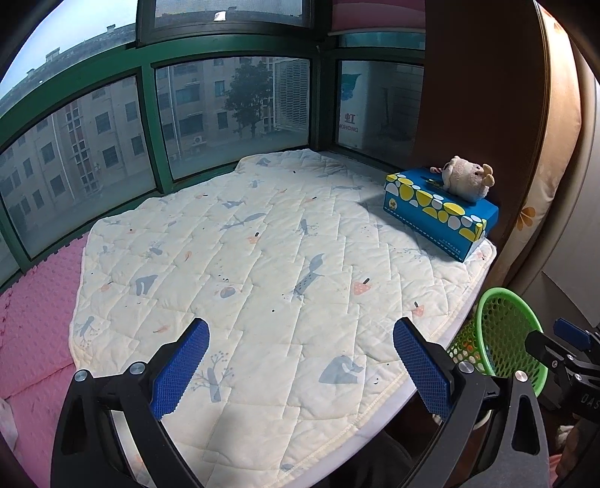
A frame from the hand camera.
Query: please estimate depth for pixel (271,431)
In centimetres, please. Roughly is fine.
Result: roughly 18 centimetres
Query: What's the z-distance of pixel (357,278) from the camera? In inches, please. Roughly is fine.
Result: roughly 13 inches
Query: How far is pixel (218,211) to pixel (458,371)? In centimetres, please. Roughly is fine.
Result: roughly 52 centimetres
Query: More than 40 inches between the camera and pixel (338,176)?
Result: nope
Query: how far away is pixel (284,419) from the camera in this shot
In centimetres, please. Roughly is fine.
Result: roughly 19 centimetres
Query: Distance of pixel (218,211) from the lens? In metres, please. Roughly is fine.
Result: roughly 0.50 metres
